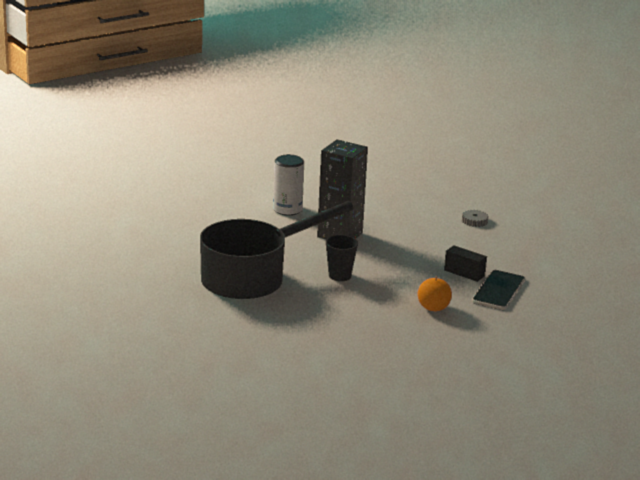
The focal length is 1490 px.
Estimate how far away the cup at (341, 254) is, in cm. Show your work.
True size ≈ 9.5 cm
Edges: (341, 235), (341, 281)
Size in pixels = 281 - 235 = 46 px
Distance from the camera = focal length · true size / size in pixels = 1490 · 9.5 / 46 = 307.7 cm
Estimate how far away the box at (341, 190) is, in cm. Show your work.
True size ≈ 19.7 cm
Edges: (340, 234), (344, 141)
Size in pixels = √((344 - 340)² + (234 - 141)²) = 93 px
Distance from the camera = focal length · true size / size in pixels = 1490 · 19.7 / 93 = 315.6 cm
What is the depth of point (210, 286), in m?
2.959
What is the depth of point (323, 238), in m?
3.193
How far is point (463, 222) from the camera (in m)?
3.294
